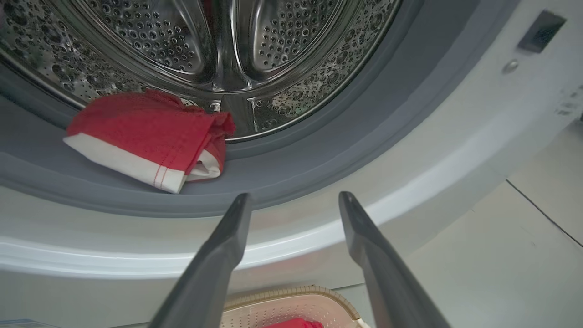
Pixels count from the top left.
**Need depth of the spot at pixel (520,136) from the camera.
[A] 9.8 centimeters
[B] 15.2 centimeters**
[B]

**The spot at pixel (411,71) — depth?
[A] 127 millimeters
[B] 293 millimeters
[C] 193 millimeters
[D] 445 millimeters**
[A]

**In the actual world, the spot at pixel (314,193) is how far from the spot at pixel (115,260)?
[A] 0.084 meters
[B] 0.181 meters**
[B]

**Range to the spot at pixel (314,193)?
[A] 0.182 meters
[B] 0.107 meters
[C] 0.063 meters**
[A]

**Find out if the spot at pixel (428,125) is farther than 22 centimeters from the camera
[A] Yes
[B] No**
[B]

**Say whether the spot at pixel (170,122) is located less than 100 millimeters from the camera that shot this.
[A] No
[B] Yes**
[A]

